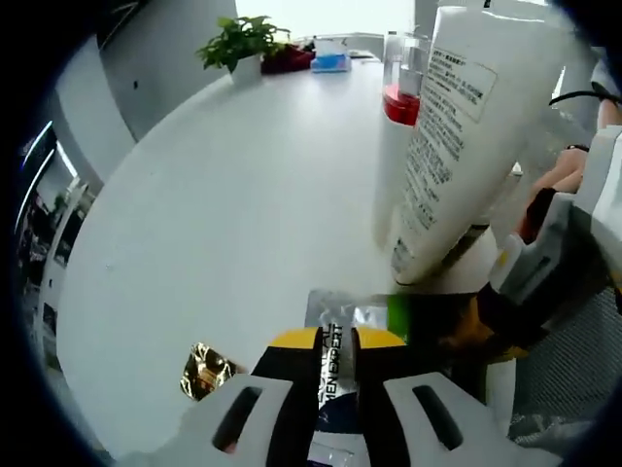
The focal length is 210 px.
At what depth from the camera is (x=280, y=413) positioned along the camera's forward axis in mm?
43

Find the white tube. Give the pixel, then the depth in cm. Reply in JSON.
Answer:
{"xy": [457, 146], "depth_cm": 4.8}

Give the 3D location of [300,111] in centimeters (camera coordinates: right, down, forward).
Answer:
(-5.9, -25.9, 35.7)

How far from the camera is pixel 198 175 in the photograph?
0.906ft

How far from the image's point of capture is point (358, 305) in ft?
0.509

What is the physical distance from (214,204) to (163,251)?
9.5 cm

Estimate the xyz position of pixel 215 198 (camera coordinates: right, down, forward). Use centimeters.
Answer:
(-15.2, -5.3, 23.9)

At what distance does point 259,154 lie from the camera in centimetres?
28.1

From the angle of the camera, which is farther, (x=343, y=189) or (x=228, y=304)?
(x=343, y=189)

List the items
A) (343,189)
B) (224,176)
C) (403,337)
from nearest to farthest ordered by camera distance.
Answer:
(403,337) → (343,189) → (224,176)

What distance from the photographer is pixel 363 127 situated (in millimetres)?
297

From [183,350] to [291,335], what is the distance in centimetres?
14.6

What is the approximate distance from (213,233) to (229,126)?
0.991 ft

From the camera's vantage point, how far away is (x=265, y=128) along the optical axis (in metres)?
0.328

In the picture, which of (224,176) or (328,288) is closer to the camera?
(328,288)

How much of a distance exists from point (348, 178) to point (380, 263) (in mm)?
110

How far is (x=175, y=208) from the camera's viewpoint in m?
0.242

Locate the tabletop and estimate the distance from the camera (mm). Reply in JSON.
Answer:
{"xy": [224, 214], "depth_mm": 222}

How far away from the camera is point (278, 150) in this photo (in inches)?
11.03
